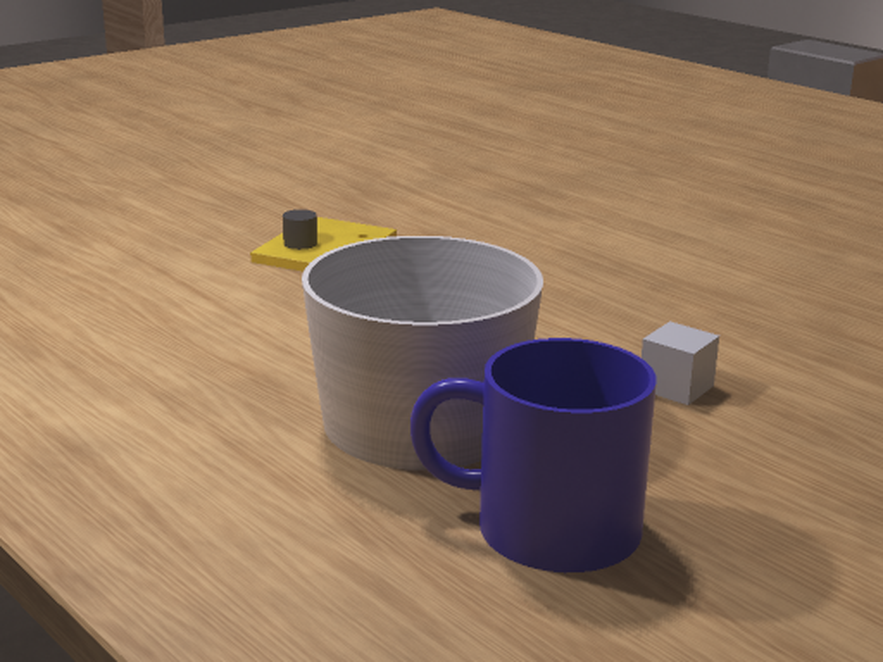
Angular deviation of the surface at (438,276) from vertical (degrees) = 6
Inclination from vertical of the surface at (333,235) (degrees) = 90
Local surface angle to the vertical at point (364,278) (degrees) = 6
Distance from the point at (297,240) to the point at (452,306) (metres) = 0.232
